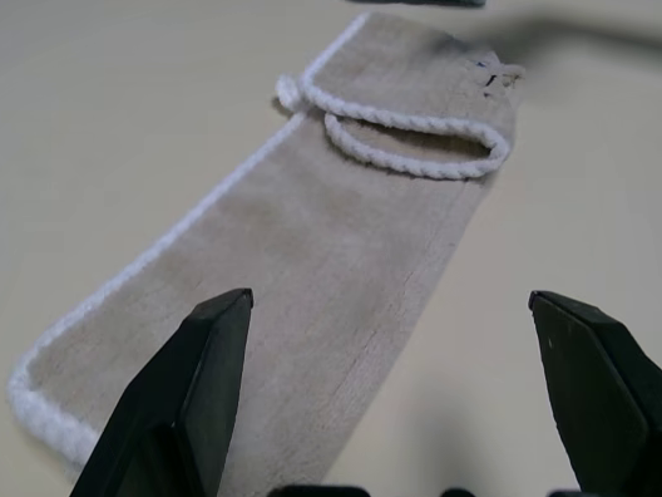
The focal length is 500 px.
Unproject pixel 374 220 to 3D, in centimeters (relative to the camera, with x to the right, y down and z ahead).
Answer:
(2.1, -1.3, 23.6)

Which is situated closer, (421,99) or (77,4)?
(421,99)

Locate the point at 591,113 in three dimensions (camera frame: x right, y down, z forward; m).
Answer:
(0.168, -0.087, 0.314)

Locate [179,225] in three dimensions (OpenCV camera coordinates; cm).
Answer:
(-7.1, -1.1, 23.6)

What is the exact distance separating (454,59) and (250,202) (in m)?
0.188

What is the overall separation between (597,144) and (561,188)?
55mm

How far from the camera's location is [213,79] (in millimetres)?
342

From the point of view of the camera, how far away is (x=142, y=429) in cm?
7.5

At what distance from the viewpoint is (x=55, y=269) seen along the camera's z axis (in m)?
0.222

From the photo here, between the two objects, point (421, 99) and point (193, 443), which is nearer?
point (193, 443)

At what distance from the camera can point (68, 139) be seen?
11.54 inches

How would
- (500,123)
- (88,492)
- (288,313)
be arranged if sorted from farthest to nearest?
1. (500,123)
2. (288,313)
3. (88,492)

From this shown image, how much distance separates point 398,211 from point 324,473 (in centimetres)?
12.7

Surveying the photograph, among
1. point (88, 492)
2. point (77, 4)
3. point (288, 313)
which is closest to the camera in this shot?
point (88, 492)

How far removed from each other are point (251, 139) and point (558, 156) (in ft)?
0.581

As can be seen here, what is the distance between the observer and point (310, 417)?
0.559 ft

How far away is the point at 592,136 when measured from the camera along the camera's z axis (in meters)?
0.295

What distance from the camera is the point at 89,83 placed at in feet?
1.118

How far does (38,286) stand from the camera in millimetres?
214

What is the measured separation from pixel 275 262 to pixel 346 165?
7.7 centimetres

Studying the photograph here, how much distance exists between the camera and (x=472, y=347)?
7.59 inches

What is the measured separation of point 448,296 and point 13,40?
39.2 centimetres

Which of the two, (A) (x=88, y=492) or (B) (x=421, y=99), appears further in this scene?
(B) (x=421, y=99)
